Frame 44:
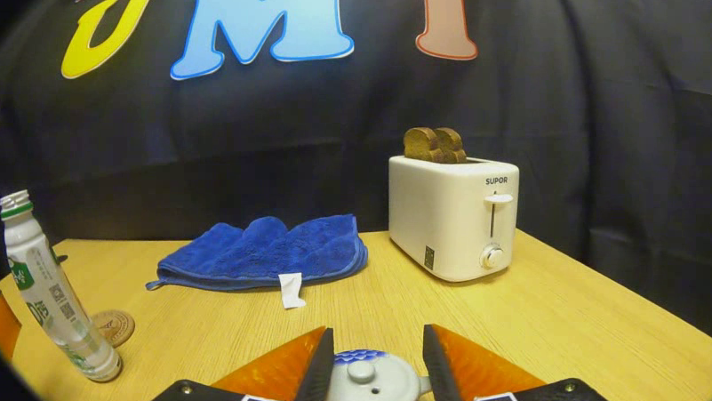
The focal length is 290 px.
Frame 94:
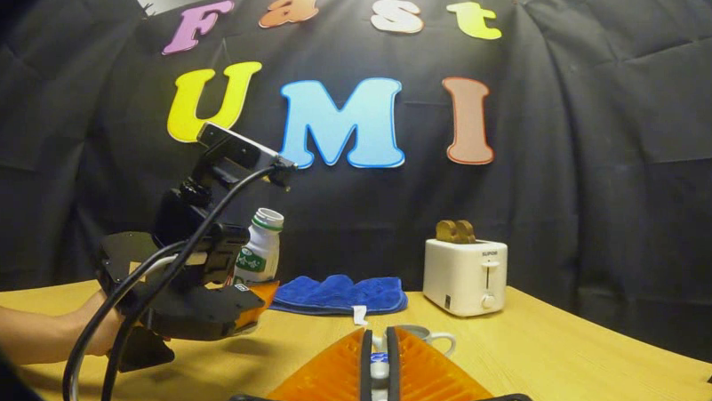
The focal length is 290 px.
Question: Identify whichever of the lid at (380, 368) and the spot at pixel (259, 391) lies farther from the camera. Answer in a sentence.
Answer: I'd go with the spot at pixel (259, 391).

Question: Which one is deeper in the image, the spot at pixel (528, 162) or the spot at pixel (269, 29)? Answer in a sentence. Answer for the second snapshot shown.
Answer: The spot at pixel (269, 29) is farther.

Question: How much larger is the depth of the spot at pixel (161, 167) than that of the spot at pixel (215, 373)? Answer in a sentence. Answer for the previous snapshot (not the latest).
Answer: That's about 30.7 cm.

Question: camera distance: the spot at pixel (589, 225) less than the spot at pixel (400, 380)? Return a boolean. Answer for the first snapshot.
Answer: False

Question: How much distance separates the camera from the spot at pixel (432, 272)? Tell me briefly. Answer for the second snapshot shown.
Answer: Roughly 63.1 cm from the viewpoint.

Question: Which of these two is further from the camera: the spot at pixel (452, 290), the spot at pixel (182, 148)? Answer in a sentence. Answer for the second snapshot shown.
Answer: The more distant is the spot at pixel (182, 148).

